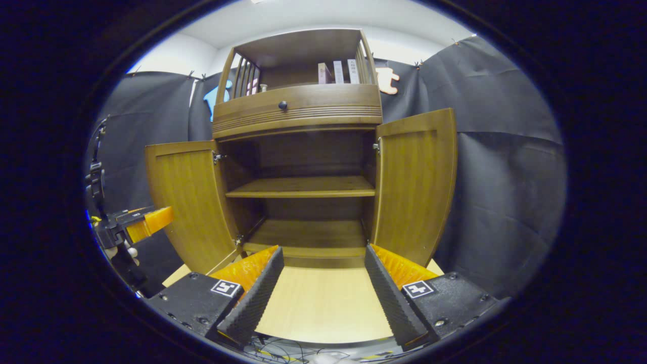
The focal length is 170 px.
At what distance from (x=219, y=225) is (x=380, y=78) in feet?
4.28

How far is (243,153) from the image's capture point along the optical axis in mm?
646

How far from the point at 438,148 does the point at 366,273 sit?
0.58 m

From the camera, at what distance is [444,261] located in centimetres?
75.1

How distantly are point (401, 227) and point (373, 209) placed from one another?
0.20m

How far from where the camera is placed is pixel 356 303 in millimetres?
384

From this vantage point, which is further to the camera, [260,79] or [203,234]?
[260,79]

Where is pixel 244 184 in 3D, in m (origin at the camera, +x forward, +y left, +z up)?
(0.638, 0.347, 0.005)

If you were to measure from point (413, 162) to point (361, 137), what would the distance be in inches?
21.67

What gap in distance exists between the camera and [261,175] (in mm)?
826

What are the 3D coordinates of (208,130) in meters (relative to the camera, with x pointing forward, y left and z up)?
(0.798, 0.772, 0.419)

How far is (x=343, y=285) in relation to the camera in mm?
479

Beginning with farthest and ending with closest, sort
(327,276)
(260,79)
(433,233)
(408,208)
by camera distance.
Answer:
(260,79) > (327,276) > (408,208) > (433,233)

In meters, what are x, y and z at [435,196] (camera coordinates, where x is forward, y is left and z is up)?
(0.199, -0.165, -0.019)

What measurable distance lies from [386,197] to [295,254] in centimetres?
41.1

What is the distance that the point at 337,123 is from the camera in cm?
42.0

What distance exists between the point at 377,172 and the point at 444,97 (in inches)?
34.47

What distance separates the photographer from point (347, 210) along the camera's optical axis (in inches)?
34.05

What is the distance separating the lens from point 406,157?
287 millimetres

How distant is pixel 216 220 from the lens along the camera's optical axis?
44.8 cm

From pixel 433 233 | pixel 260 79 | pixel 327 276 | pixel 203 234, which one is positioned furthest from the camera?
pixel 260 79

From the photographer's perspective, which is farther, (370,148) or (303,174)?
(303,174)

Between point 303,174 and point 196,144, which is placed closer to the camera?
point 196,144
